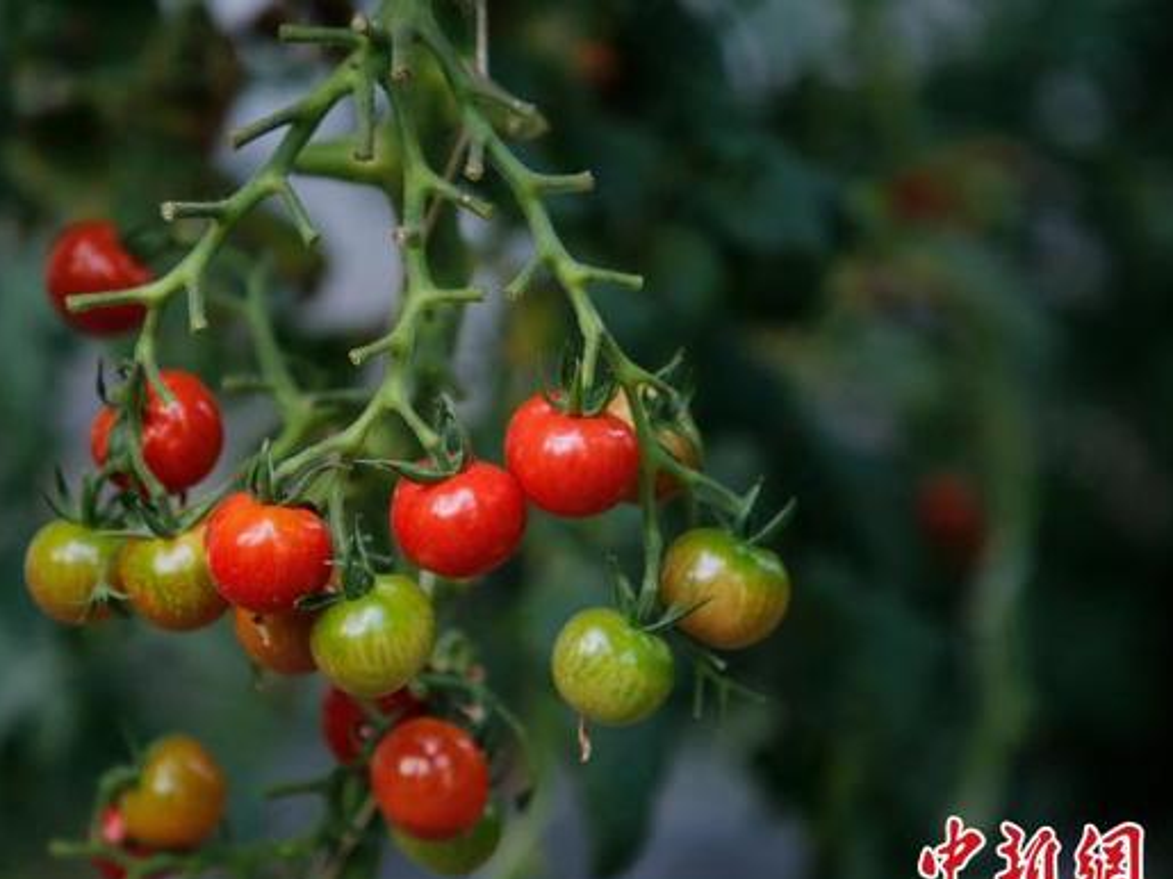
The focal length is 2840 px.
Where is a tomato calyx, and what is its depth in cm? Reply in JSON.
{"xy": [436, 456], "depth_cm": 55.9}
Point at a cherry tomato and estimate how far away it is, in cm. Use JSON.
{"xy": [570, 458], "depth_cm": 54.8}
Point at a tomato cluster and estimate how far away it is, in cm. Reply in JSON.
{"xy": [354, 600], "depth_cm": 55.1}
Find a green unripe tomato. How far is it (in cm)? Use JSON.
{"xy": [376, 638], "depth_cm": 54.4}
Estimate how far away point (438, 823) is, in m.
0.59
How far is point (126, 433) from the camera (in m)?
0.58
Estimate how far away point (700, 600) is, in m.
0.57
